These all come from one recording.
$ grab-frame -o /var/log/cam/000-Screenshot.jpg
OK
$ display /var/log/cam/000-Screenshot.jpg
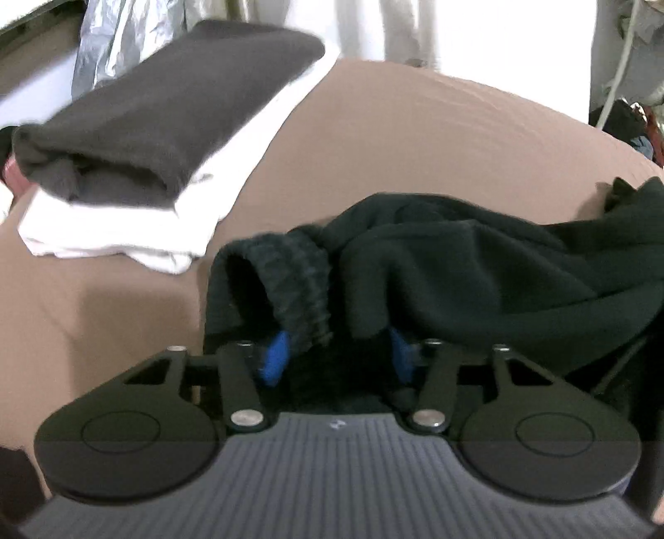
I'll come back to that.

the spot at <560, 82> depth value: 40 centimeters.
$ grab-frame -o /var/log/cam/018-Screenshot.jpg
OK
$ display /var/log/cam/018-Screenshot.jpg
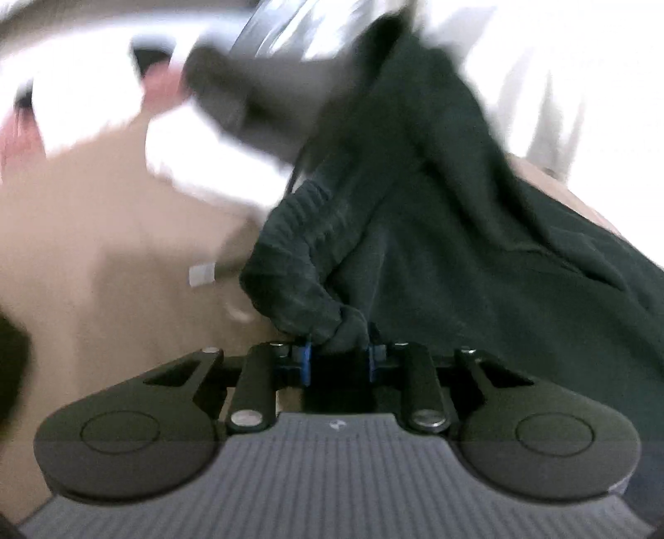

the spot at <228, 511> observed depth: 4 centimeters.
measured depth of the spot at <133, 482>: 4 centimeters.
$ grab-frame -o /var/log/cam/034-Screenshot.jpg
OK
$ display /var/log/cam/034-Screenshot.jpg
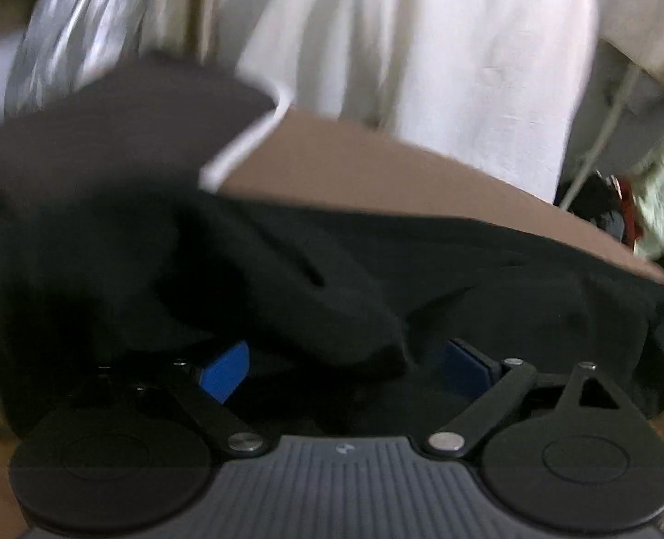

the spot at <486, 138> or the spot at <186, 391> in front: The spot at <186, 391>.
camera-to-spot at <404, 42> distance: 49 centimeters.
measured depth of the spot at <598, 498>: 4 centimeters.
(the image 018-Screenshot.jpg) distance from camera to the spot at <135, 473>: 4 centimeters.
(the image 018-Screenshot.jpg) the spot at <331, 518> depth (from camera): 4 centimeters.
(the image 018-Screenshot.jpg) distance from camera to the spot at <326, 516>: 4 centimeters.
